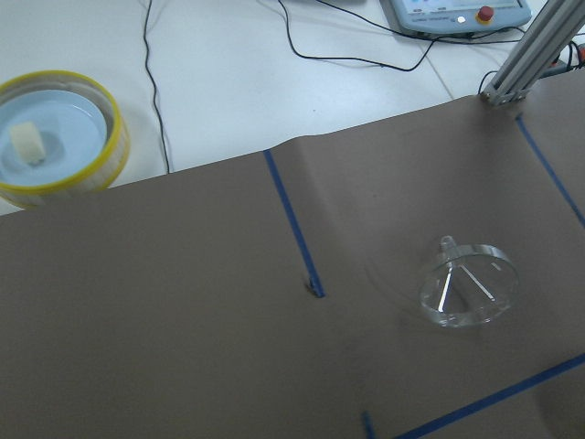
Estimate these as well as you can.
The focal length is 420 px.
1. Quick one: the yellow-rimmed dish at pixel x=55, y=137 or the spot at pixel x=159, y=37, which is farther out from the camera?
the spot at pixel x=159, y=37
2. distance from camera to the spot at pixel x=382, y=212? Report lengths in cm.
58.0 cm
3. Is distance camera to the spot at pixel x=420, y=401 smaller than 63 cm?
yes
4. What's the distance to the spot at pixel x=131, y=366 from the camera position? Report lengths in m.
0.473 m
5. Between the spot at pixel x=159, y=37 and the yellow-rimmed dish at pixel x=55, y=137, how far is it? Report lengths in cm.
32.4 cm
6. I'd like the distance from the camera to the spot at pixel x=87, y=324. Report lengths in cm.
48.9 cm
